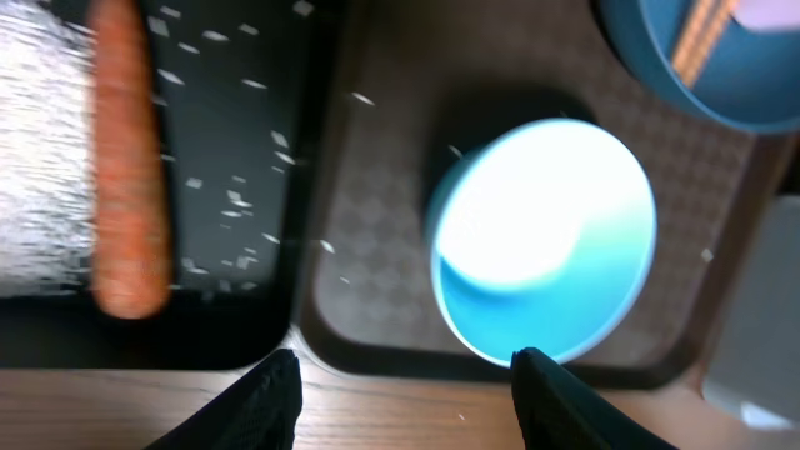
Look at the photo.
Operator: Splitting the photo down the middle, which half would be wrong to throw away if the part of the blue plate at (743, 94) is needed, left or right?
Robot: Right.
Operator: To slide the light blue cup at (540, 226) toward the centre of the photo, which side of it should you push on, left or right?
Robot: Right.
